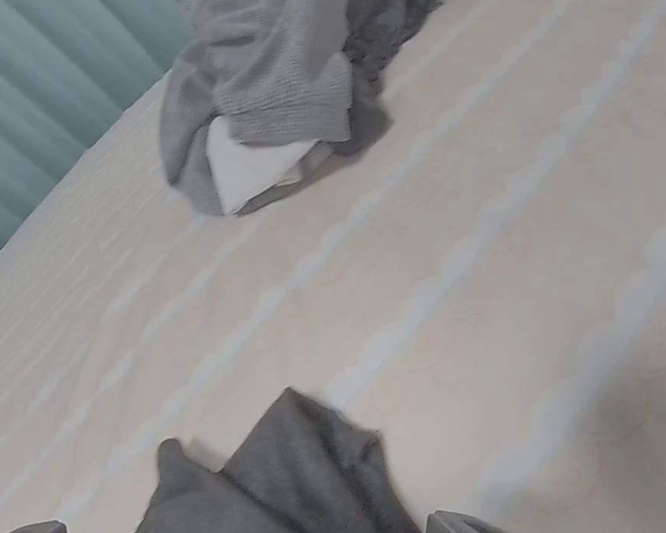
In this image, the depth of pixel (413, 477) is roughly 14.3 cm.
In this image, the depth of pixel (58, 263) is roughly 51.8 cm.
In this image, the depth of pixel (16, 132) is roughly 103.0 cm.
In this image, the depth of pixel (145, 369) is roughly 25.4 cm.
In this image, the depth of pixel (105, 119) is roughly 118.7 cm.
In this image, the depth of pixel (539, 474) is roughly 12.5 cm.
